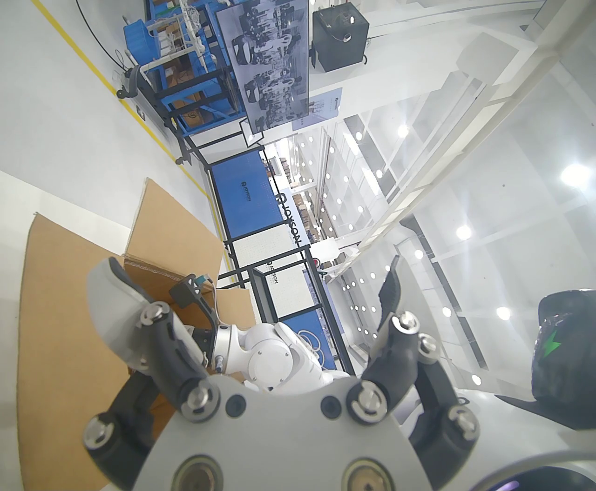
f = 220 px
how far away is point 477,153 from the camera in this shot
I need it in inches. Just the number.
159.1
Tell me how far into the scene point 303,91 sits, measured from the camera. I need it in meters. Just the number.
2.541
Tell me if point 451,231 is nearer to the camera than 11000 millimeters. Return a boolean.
true
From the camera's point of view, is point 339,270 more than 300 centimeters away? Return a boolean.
true
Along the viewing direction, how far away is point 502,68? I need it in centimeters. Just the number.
268.8
